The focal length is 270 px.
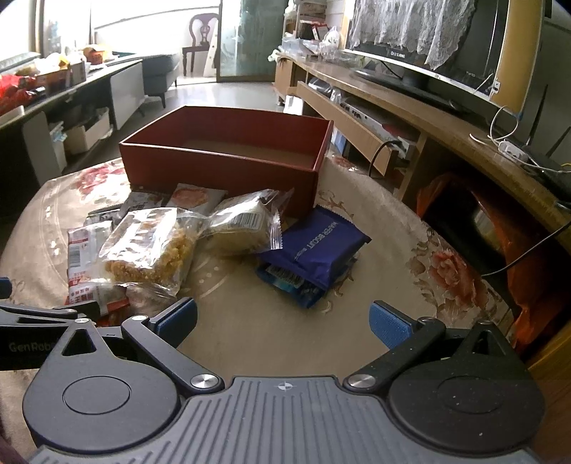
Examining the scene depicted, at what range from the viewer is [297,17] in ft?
4.350

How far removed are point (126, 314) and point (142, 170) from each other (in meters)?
0.215

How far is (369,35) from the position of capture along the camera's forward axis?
70.4 centimetres

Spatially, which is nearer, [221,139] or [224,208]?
[224,208]

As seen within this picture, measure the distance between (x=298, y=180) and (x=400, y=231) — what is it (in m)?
0.150

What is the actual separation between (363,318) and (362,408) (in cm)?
19.6

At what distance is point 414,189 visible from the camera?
46.7 centimetres

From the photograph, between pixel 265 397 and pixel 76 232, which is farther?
pixel 76 232

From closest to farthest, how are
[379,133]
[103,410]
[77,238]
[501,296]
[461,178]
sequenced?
[103,410] → [77,238] → [501,296] → [461,178] → [379,133]

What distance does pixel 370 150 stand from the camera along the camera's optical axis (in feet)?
1.597

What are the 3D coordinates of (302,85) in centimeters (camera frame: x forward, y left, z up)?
(85.3, -6.4, 56.6)

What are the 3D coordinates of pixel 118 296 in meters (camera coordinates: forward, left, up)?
(0.195, 0.145, -0.048)

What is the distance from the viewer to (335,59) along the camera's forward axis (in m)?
0.997

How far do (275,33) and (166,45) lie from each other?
5.365 ft

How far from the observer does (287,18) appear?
4.963ft

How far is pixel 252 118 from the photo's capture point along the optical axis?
0.418m

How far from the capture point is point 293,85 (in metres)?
1.256

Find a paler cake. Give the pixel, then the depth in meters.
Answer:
(239, 228), 0.228 meters
